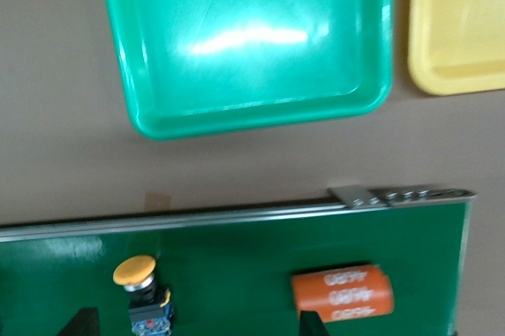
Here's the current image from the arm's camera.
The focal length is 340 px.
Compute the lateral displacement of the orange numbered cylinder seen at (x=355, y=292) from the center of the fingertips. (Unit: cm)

For the orange numbered cylinder seen at (x=355, y=292): 13.0 centimetres right.

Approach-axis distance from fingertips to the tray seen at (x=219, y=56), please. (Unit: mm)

I'd say 195 millimetres.

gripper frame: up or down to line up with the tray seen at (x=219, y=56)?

In the gripper frame, pointing straight at the tray seen at (x=219, y=56) requires the gripper to move up.

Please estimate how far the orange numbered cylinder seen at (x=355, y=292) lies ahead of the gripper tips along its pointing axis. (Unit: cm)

Something like 13.8 centimetres.

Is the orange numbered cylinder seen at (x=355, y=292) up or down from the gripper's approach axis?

For pointing at the orange numbered cylinder seen at (x=355, y=292), the required vertical shift in the gripper frame is down.

